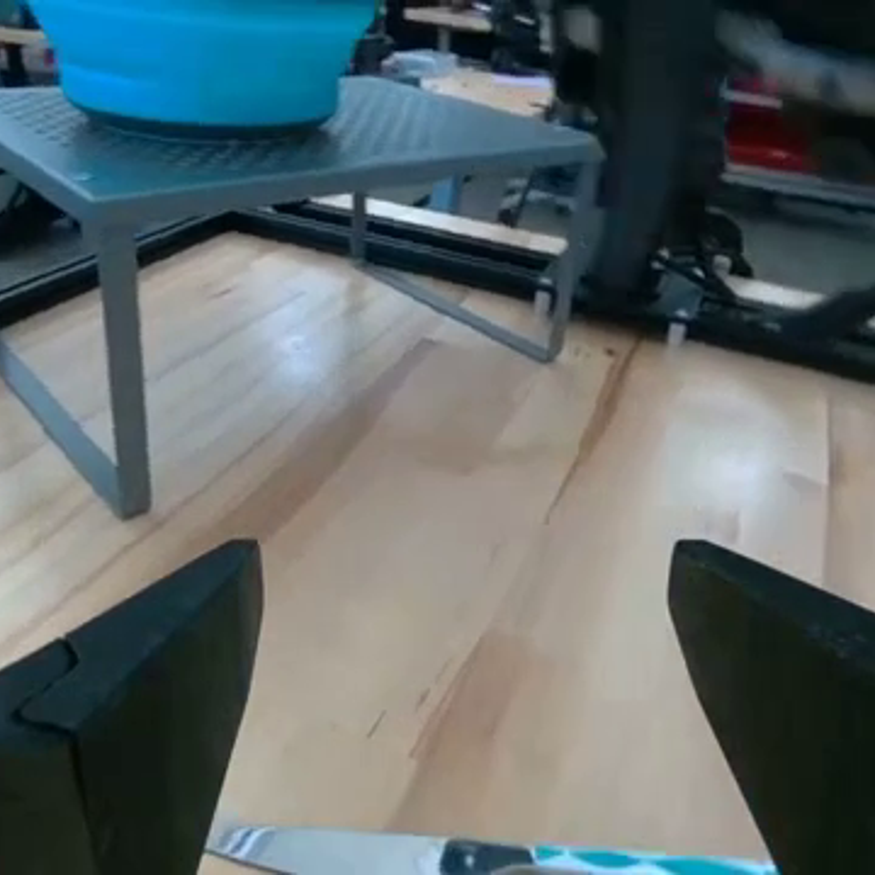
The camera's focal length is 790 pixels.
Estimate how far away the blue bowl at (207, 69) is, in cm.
37.0
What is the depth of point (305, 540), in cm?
37.7
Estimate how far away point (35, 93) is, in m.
0.447
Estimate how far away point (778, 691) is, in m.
0.081
